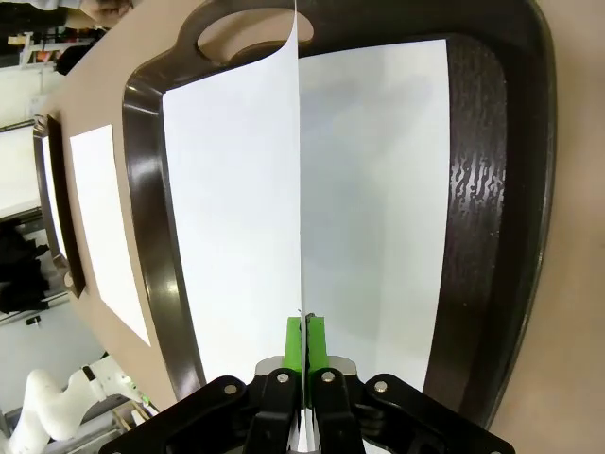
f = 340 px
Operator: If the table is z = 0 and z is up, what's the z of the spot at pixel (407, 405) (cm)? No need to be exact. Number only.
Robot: 7
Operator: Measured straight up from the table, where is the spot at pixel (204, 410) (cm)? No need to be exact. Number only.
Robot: 11
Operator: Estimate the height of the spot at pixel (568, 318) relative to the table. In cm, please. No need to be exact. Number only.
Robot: 0
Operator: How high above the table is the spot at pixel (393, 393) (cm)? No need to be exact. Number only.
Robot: 7
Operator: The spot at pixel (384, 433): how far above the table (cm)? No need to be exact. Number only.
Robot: 7
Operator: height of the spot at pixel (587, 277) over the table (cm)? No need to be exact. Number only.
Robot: 0
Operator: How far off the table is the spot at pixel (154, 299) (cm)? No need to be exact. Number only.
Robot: 3
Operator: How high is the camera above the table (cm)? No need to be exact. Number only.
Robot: 14
